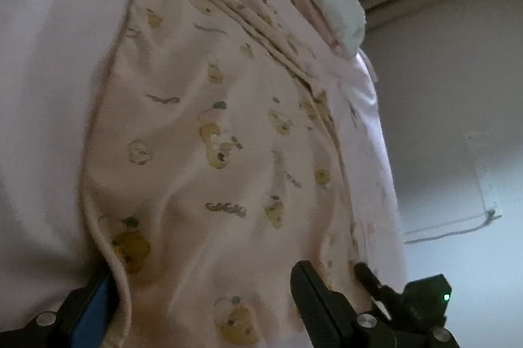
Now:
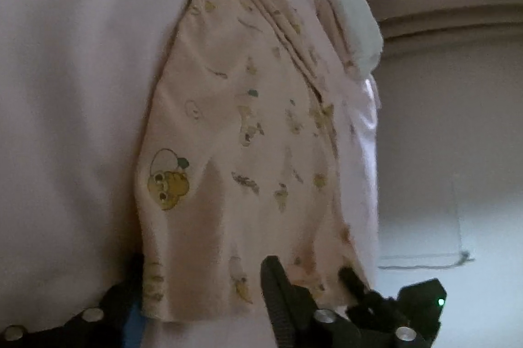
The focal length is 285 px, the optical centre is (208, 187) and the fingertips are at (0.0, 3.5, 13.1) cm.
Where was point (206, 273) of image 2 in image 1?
[186, 327]
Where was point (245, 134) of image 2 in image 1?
[217, 155]
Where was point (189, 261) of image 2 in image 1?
[164, 319]
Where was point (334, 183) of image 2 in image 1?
[339, 175]
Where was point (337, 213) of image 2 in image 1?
[347, 207]
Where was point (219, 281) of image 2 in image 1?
[203, 332]
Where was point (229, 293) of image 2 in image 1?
[217, 342]
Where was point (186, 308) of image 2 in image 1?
out of view
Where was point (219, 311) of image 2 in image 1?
out of view
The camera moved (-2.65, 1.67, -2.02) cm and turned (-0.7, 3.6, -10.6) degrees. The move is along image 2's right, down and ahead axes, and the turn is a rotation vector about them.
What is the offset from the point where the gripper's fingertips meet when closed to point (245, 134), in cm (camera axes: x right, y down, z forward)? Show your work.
Same point in image 1: (217, 155)
Lens distortion: small
Corrected for the turn = (217, 155) rotated by (0.7, -3.6, 10.6) degrees = (205, 152)
Shift in x = 205 - 245 = -40 px
Pixels from centre = 205 - 208 = -3 px
Depth = (focal length × move right - pixels from centre × move ahead) / shift = (285 × (-2.65) - (-3) × (-2.02)) / (-40) = (-755.25 - 6.06) / (-40) = -761.31 / (-40) = 19.0 cm
Right of the camera = (x - centre x) × depth / focal length = (245 - 208) × 19.0 / 285 = 2.5 cm
Down from the camera = (y - centre y) × depth / focal length = (134 - 187) × 19.0 / 285 = -3.5 cm
Offset = (right, down, depth) - fingertips = (2.5, -3.5, 19.0) - (0.0, 3.5, 13.1) = (2.5, -7.0, 5.9) cm
Between the fingers? no
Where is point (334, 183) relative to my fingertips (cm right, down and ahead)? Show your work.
Same point in image 1: (339, 175)
Lens distortion: small
Corrected for the turn = (339, 175) rotated by (0.7, -3.6, 10.6) degrees = (318, 194)
Shift in x = 318 - 334 = -16 px
Pixels from centre = 318 - 208 = 110 px
Depth = (focal length × move right - pixels from centre × move ahead) / shift = (285 × (-2.65) - 110 × (-2.02)) / (-16) = (-755.25 - (-222.2)) / (-16) = -533.05 / (-16) = 33.3 cm
Right of the camera ≈ 15.7 cm
Down from the camera ≈ -0.6 cm
Offset = (right, down, depth) - fingertips = (15.7, -0.6, 33.3) - (0.0, 3.5, 13.1) = (15.7, -4.1, 20.2) cm
Between the fingers? no
